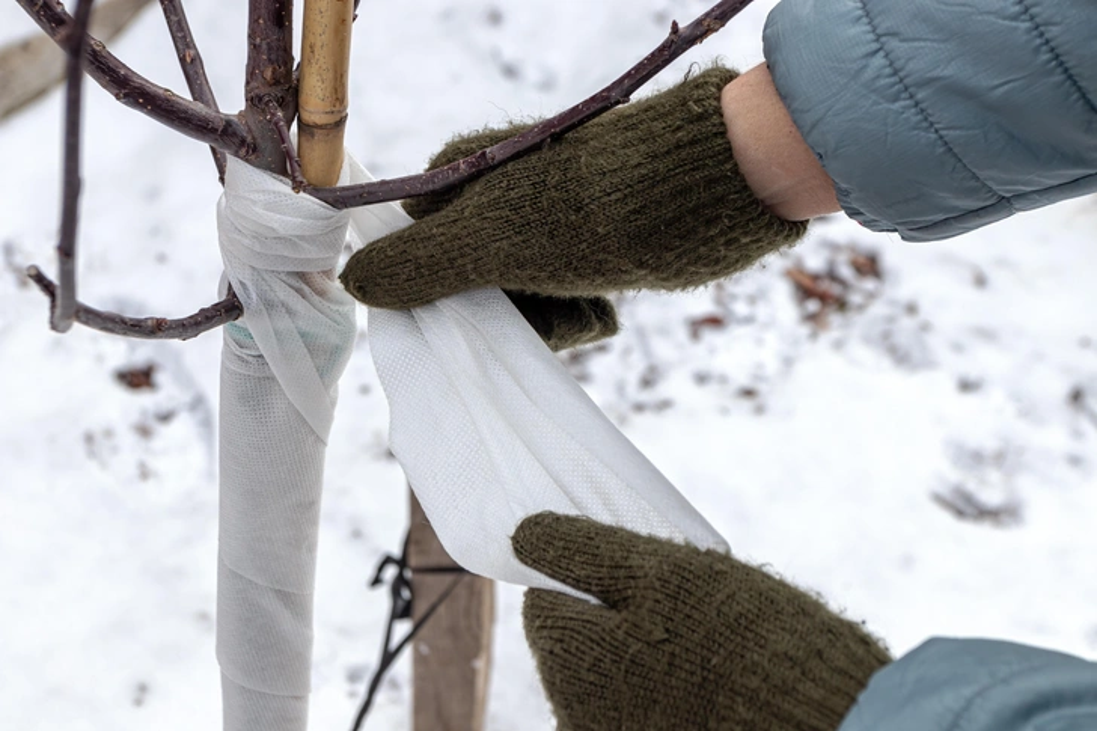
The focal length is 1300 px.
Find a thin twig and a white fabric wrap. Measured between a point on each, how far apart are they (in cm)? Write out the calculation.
Thin twig: at (148, 323), depth ≈ 55.1 cm
White fabric wrap: at (504, 430), depth ≈ 59.3 cm
Offset in the image plane ≈ 15.7 cm
Depth offset = 59.3 − 55.1 = 4.2 cm
Distance = √(offset in the image plane² + depth offset²) = √(15.7² + 4.2²) = 16.3 cm
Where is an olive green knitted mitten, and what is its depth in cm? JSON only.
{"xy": [589, 213], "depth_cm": 55.8}
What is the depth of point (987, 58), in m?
0.506
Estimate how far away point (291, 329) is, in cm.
60.2
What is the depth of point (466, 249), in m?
0.570
